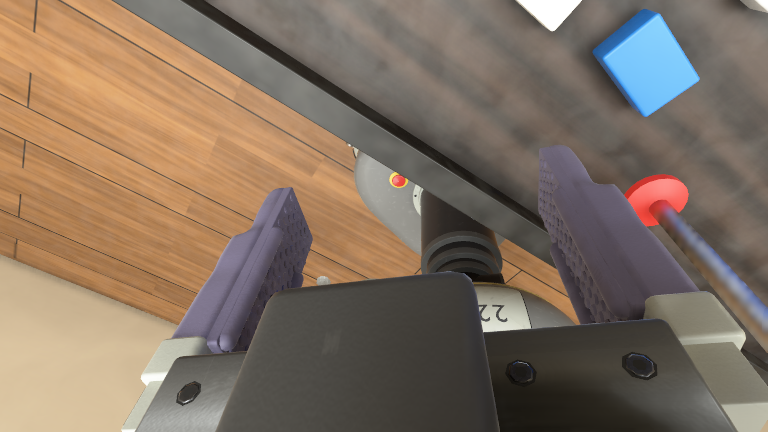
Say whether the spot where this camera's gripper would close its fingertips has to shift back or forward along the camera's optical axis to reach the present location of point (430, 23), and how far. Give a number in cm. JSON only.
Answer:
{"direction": "forward", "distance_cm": 19.7}

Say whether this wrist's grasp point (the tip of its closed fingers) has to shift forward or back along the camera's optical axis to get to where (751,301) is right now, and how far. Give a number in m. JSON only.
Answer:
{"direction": "forward", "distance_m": 0.110}

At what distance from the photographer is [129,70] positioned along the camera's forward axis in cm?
112.9

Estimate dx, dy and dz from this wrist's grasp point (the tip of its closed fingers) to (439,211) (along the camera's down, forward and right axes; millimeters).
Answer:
(-2, 678, 106)

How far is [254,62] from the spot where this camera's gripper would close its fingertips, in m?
0.272

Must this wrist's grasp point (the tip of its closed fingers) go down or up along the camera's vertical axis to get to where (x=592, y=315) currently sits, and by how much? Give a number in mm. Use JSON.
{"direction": "down", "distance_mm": 34}

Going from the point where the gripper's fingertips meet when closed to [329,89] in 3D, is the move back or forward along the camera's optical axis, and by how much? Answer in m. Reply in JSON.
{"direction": "forward", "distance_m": 0.218}

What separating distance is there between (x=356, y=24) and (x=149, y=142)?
1166 mm

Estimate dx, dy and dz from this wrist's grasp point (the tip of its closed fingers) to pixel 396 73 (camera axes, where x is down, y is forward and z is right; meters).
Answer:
(-0.132, 0.225, 0.000)

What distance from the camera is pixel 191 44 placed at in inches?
13.78

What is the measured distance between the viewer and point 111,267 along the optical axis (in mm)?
1622

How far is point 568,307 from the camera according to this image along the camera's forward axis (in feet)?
5.224

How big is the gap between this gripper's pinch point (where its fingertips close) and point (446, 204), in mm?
696

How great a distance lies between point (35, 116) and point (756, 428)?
5.532 ft

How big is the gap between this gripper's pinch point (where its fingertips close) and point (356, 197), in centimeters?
118.8

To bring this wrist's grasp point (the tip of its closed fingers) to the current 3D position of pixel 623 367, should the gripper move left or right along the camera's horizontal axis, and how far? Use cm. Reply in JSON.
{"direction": "right", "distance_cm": 2.5}

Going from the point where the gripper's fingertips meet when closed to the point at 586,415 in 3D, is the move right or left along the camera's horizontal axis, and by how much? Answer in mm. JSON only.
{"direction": "right", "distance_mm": 17}

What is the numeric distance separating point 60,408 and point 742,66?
198.9 cm

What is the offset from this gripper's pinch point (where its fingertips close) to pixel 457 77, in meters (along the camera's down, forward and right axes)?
(-0.128, 0.224, 0.059)

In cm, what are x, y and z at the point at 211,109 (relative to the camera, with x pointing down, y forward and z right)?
(-32.3, 118.4, -52.2)
